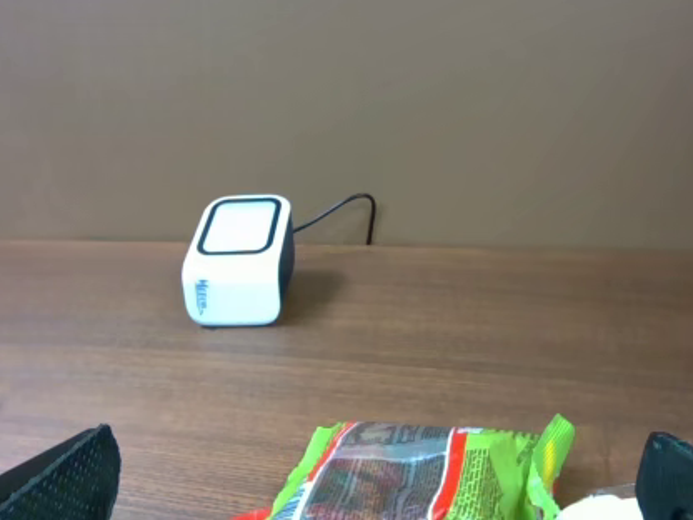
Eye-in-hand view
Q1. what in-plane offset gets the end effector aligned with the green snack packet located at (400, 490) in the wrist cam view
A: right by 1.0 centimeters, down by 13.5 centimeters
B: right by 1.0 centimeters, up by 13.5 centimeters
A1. A

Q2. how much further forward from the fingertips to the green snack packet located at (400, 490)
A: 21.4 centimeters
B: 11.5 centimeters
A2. B

